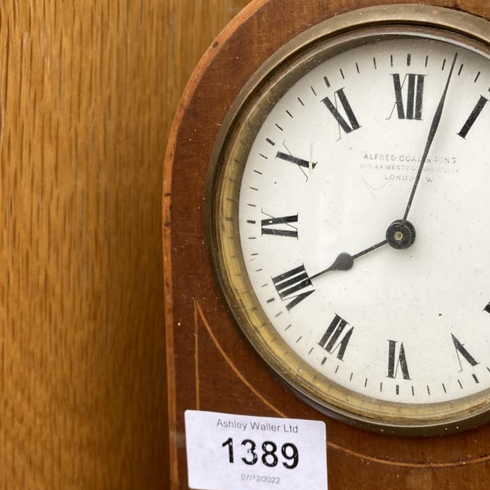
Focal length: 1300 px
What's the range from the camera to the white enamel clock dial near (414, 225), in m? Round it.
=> Roughly 0.34 metres from the viewpoint.
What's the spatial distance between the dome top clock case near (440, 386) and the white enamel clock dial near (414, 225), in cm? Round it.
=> Somewhere around 4 centimetres.
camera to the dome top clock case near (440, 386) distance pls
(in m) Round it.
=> Close to 0.34 metres.
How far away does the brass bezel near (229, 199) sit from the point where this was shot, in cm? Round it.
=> About 35 centimetres from the camera.
